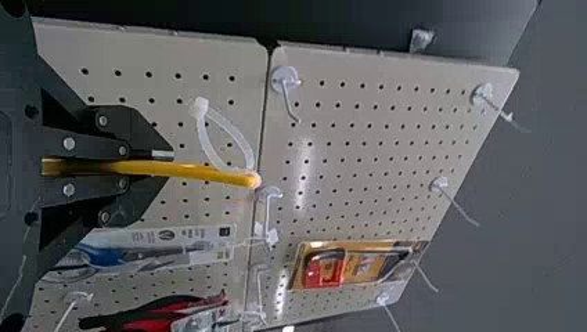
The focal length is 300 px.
As for point (187, 44) and point (222, 157), the farther away is point (222, 157).
As for point (205, 316) and point (395, 217), the farther away is point (395, 217).
As for point (442, 74) and point (410, 155), the farther away is point (410, 155).
From the viewpoint of this photo, point (104, 298) is 47.2 cm away.
